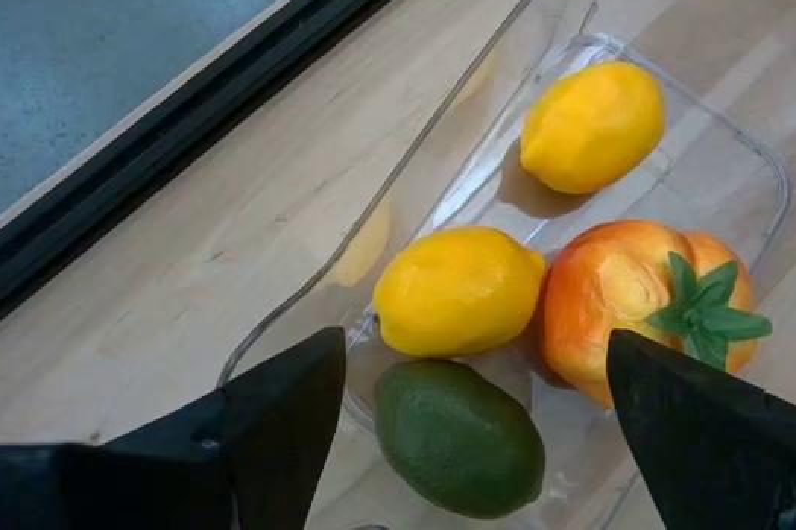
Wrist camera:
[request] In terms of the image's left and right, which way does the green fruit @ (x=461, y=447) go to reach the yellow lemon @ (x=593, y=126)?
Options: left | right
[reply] right
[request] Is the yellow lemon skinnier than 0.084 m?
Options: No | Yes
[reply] Yes
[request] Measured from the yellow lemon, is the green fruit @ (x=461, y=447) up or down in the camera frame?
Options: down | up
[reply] down
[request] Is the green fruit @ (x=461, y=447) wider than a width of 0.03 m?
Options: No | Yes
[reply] Yes
